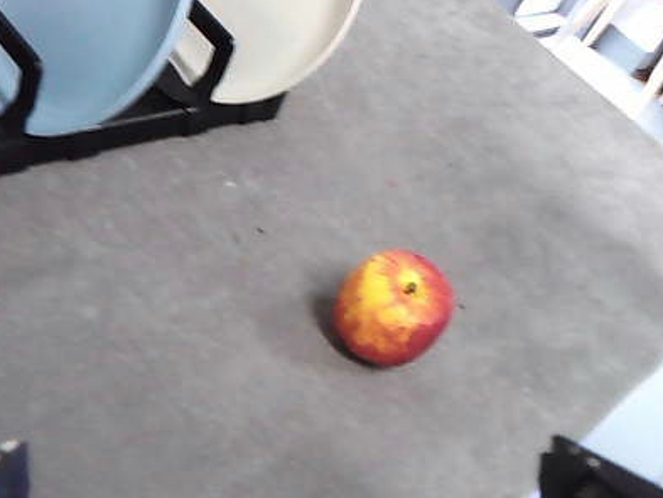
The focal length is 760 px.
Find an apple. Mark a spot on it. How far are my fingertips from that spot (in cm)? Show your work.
Where the fingertips would meet: pixel (288, 464), depth ≈ 13.3 cm
Apple: pixel (393, 308), depth ≈ 46.4 cm
Ahead = object depth - fingertip depth = 46.4 - 13.3 = 33.1 cm
Right of the fingertips ≈ 6.4 cm
Down from the fingertips ≈ -2.8 cm
Distance = √(ahead² + right² + down²) = √(33.1² + 6.4² + (-2.8)²) = 33.8 cm
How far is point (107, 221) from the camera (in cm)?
49.4
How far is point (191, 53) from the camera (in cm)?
59.4
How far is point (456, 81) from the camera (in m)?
0.819
